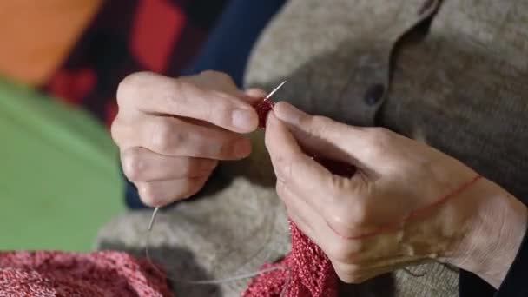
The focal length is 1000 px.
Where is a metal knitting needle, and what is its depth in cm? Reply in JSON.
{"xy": [156, 209], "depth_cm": 46.3}
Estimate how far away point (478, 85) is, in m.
0.435
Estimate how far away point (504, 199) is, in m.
0.384
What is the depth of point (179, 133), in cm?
41.7
